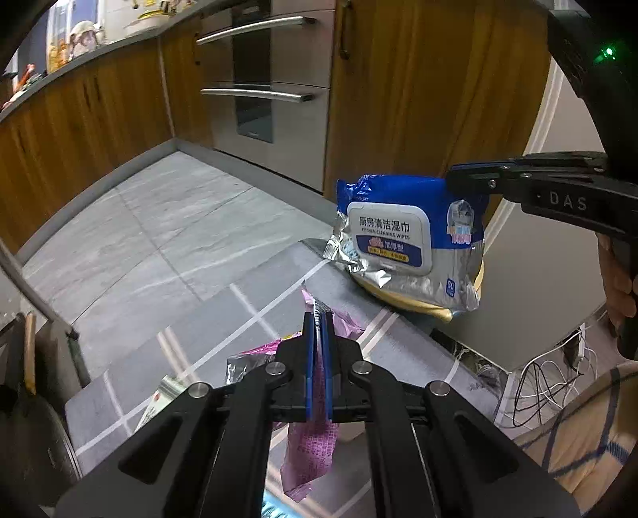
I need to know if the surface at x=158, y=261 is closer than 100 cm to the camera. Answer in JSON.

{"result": true}

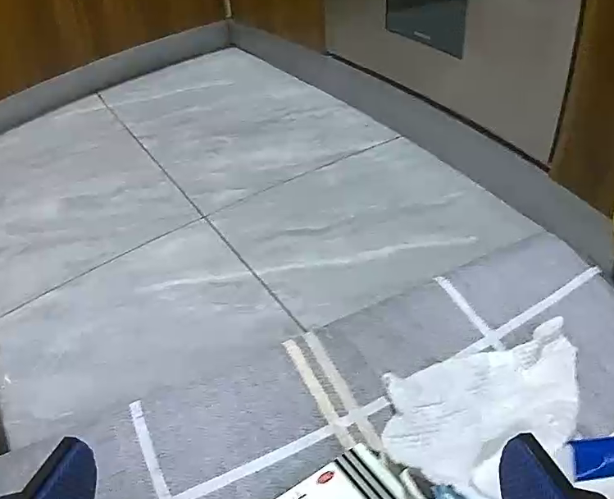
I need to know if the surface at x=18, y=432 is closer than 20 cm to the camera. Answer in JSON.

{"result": false}

